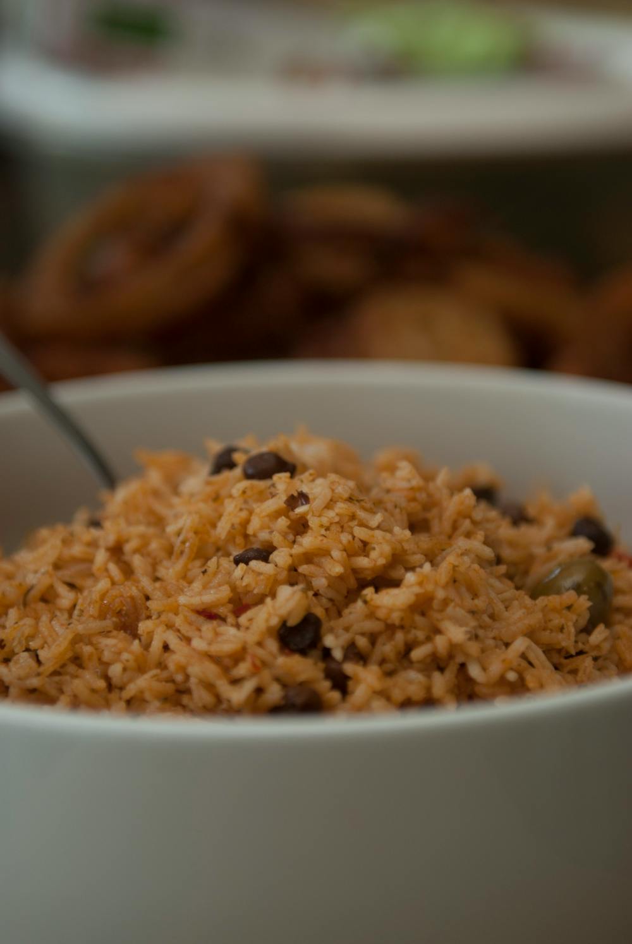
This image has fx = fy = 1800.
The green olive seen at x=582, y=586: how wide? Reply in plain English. 1.7 cm
